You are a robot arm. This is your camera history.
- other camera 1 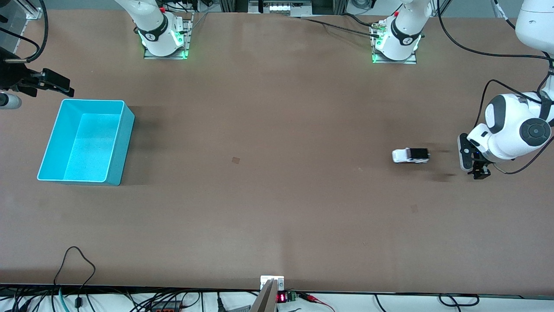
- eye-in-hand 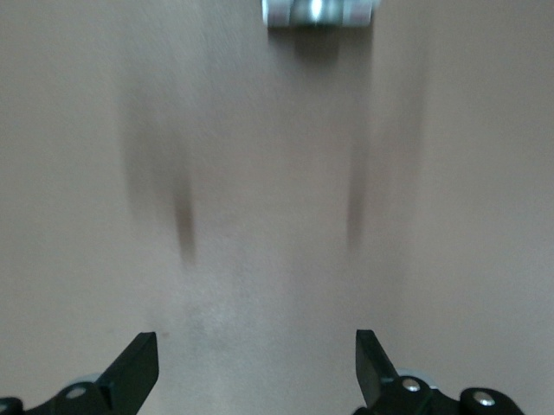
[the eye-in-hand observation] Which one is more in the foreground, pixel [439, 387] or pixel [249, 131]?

Pixel [249, 131] is nearer.

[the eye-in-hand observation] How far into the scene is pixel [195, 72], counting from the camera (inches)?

I'd say 6.5 inches.

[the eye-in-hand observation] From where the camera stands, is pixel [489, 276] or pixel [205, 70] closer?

Should be pixel [205, 70].

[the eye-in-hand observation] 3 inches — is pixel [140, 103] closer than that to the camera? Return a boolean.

False

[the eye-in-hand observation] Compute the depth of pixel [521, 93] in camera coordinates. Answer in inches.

Roughly 7.2 inches.

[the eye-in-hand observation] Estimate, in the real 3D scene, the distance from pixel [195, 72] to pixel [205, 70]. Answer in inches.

That's roughly 0.2 inches.

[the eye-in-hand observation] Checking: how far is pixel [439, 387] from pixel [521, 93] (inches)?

I'd say 7.6 inches.

